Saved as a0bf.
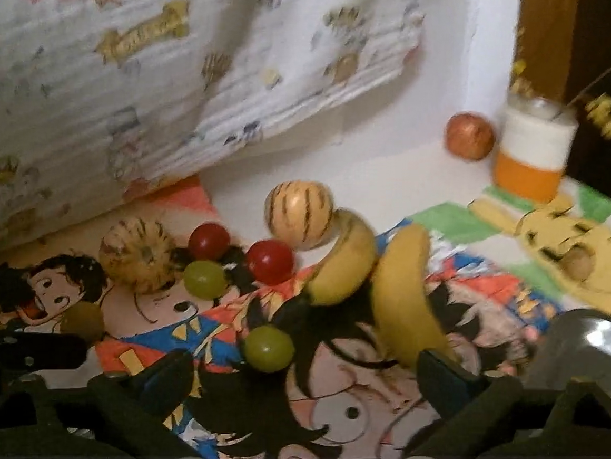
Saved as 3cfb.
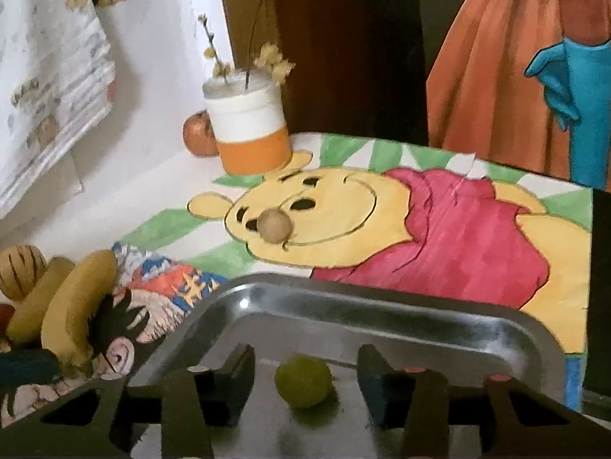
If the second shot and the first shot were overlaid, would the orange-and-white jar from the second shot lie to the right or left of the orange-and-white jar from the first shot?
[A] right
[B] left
B
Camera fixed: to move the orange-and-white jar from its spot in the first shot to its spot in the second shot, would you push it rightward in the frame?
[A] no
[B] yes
A
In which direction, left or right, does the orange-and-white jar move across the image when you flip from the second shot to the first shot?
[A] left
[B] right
B
